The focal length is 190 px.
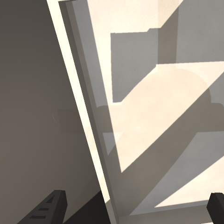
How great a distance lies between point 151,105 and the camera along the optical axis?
187mm

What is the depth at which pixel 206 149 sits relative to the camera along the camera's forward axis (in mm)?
216

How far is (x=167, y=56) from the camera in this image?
165mm

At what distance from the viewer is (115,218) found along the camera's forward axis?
0.24 meters

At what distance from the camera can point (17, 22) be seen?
6.03 inches

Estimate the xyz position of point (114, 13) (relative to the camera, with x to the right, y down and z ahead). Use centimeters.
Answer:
(0.2, -7.6, 14.9)

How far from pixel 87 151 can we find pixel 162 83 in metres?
0.11

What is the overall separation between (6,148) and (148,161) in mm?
159

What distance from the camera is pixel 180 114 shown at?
0.19 meters

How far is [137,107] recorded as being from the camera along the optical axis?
18.8 centimetres

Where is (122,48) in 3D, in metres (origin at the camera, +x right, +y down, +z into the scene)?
(0.009, -0.053, 0.161)

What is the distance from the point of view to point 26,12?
0.15 meters

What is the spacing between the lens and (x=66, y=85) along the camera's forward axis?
7.04 inches

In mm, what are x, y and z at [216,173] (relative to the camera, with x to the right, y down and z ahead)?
(130, 77, 235)
